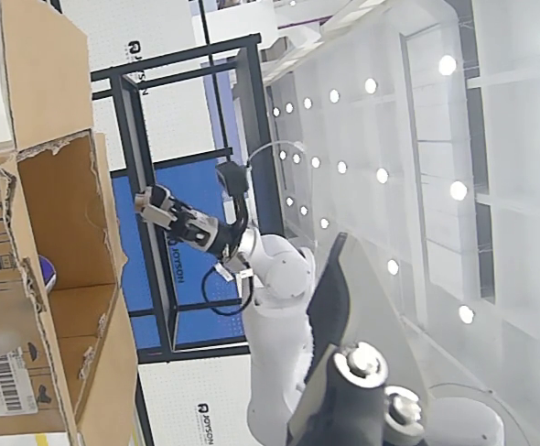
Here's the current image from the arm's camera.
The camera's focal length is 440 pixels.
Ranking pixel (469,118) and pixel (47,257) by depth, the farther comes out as pixel (469,118).
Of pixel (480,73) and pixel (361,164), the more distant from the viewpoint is pixel (361,164).
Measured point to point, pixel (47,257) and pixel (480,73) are 4.9 metres apart.
